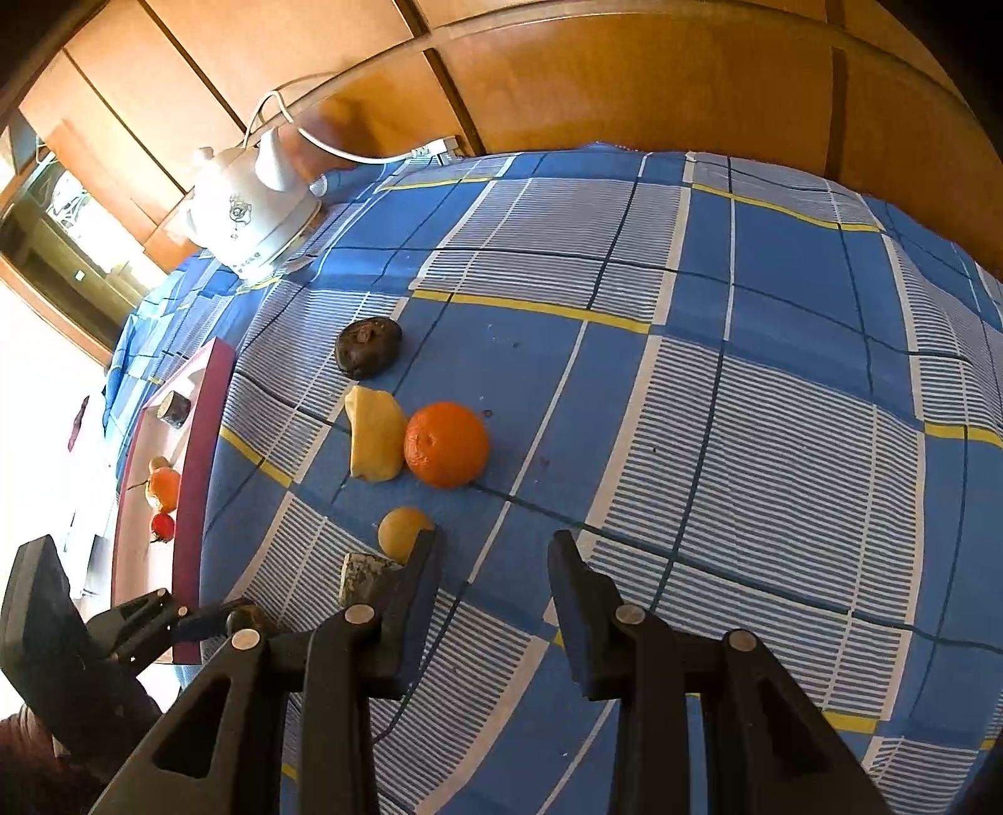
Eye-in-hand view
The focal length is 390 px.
Input: What would you say the width of the orange seen at (447, 445) is? Give it in meters. Leave out the unit.
Output: 0.038
Input: distance from camera to the small yellow fruit seen at (377, 420)? Give it in meters. Leave out the unit.
Output: 0.184
Input: Range to the orange seen at (447, 445)? Give it in meters. Leave out the unit.
Output: 0.163
